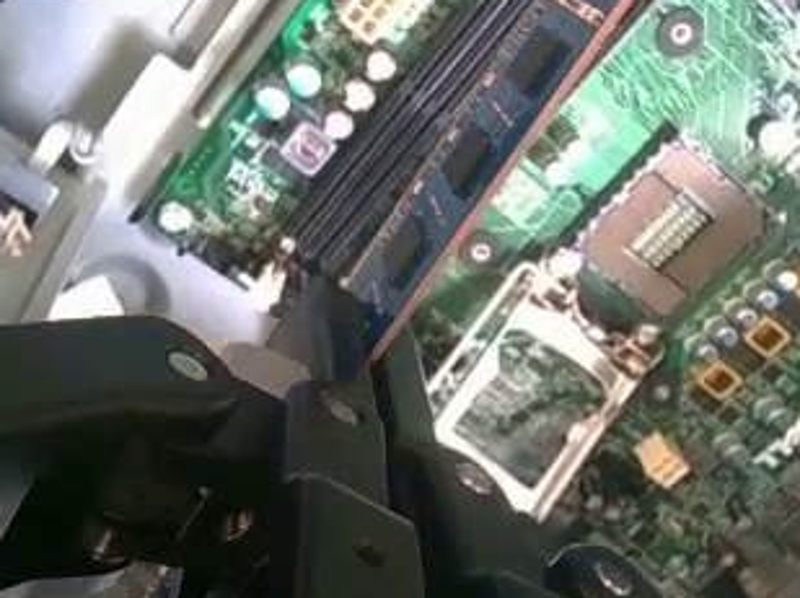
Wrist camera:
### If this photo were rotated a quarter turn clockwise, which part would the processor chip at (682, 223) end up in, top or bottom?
Bottom

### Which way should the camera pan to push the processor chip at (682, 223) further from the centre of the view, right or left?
Left

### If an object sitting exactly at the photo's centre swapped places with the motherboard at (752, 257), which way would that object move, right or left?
Right

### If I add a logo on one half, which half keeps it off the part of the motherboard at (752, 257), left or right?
Left

